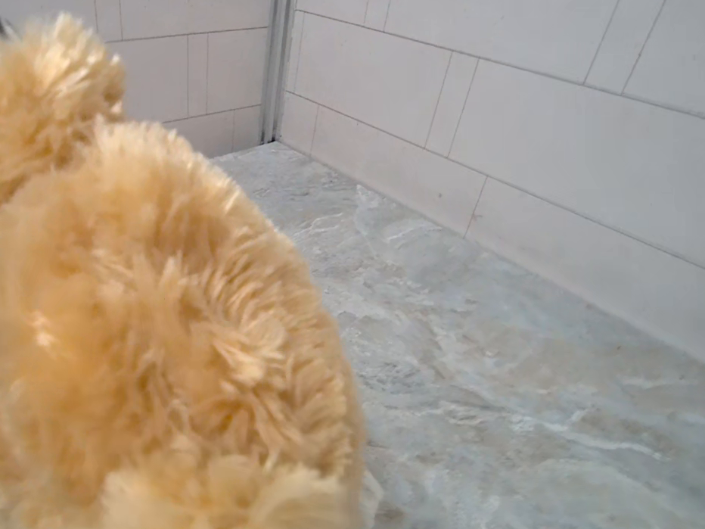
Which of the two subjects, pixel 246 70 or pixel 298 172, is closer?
pixel 298 172

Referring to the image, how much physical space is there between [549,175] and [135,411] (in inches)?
26.31

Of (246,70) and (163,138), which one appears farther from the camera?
(246,70)

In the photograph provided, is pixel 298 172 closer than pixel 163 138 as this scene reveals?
No

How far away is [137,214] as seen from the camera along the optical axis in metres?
0.100

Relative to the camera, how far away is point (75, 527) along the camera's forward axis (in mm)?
82

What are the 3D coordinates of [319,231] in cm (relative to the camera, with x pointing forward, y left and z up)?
(69.0, 5.0, 3.8)

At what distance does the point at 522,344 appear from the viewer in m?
0.580

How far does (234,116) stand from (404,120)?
30.3 centimetres

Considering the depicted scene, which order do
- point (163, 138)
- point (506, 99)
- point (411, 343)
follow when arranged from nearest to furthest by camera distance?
1. point (163, 138)
2. point (411, 343)
3. point (506, 99)

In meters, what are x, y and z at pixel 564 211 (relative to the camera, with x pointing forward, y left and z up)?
(0.693, -0.232, 0.055)

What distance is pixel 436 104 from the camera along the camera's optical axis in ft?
2.487

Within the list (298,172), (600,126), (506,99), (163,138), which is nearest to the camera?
(163,138)

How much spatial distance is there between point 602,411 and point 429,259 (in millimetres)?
238

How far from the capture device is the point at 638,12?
608 mm

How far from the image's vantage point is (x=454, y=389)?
50.5 centimetres

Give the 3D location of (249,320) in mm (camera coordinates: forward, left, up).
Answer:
(105, 22, -11)

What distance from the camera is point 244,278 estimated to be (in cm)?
10.8

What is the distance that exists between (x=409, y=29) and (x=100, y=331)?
74.3 centimetres

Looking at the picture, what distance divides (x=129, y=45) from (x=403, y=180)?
0.449 m

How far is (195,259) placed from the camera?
0.342 feet

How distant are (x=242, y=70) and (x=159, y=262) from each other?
2.782 ft

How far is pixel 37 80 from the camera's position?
0.339ft
